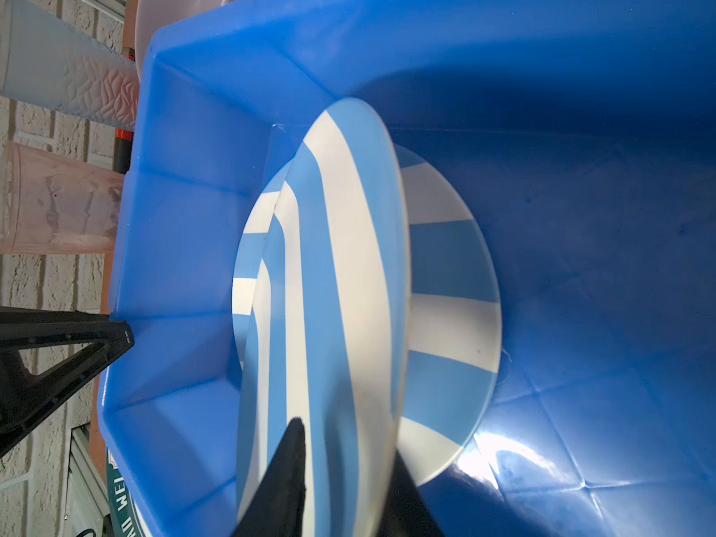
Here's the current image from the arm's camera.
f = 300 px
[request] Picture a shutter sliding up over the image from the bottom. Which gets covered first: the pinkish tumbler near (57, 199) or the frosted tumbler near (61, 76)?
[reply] the pinkish tumbler
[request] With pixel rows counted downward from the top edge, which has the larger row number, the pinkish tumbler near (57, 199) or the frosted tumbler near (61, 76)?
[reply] the pinkish tumbler
